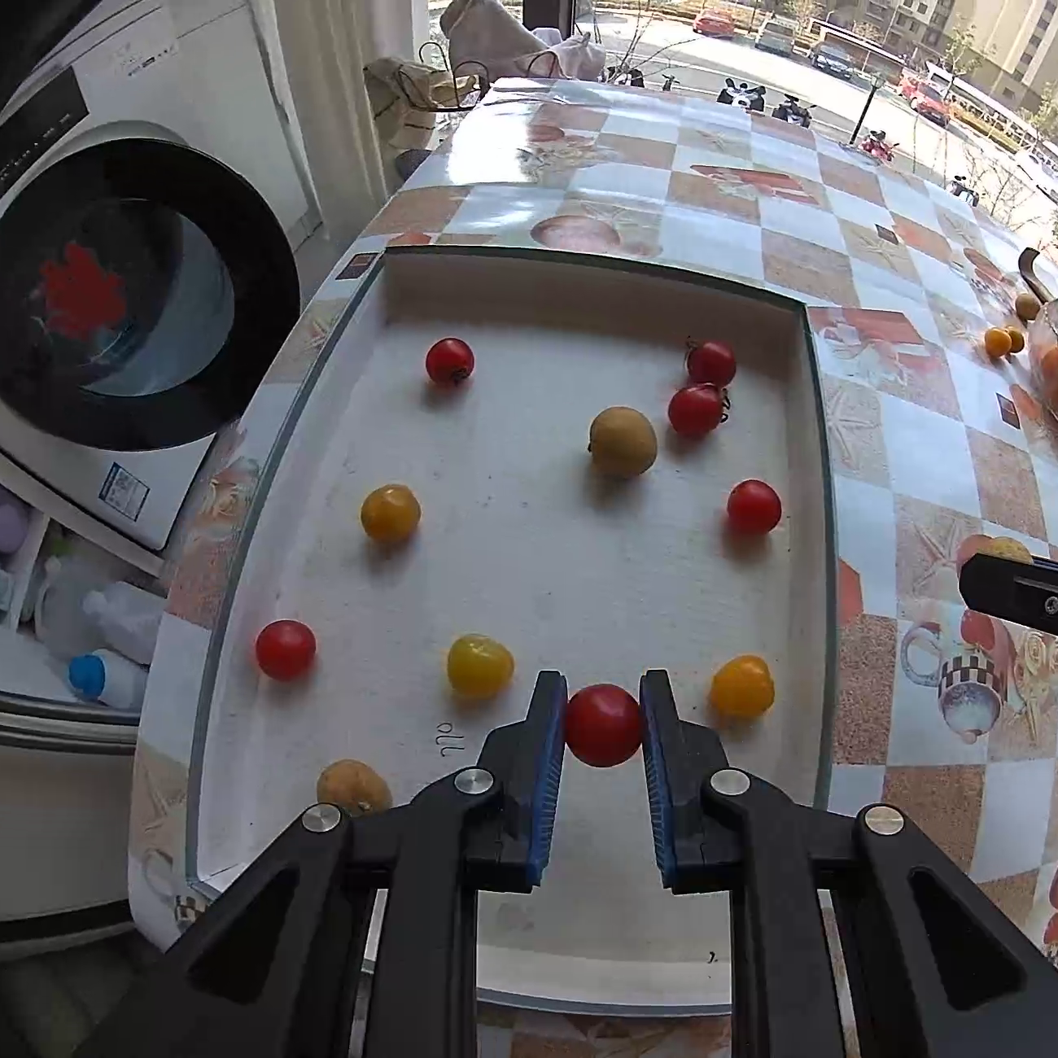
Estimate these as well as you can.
(1) Assuming they are the same real size, which would fill less of this camera's frame, the red cherry tomato at (601,721) or the smooth round cherry tomato at (754,504)?
Solution: The smooth round cherry tomato
(2) If you cut the photo in half but wanted to keep the smooth round cherry tomato at (754,504), which half would you throw away, left or right?
Solution: Left
